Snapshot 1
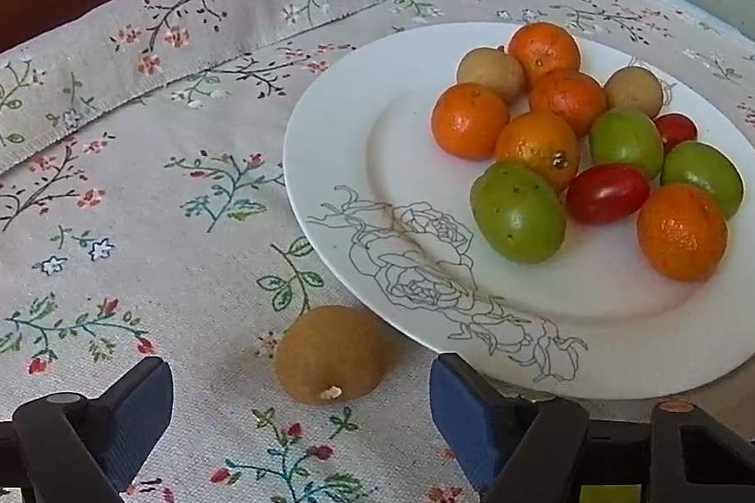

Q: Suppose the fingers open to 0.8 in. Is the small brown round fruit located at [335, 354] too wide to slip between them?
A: Yep.
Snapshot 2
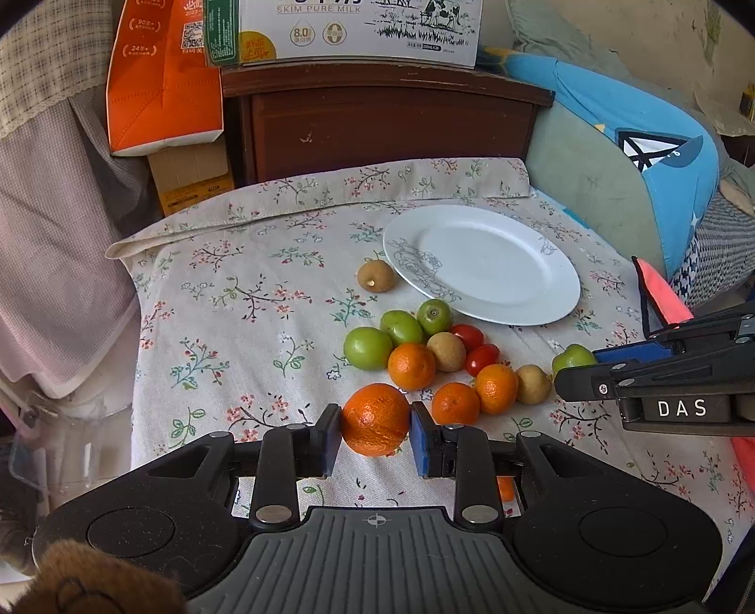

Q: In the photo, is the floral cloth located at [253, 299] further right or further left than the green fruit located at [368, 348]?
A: Left.
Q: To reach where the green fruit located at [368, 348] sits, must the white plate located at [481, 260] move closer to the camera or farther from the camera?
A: Closer.
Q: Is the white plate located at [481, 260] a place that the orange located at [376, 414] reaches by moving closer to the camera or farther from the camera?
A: Farther.
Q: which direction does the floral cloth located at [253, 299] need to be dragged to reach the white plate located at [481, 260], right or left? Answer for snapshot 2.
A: Right.
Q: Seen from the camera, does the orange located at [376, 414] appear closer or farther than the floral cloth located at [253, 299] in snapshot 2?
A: Closer.
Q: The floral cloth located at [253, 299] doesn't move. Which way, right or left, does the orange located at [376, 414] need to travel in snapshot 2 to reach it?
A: Left.
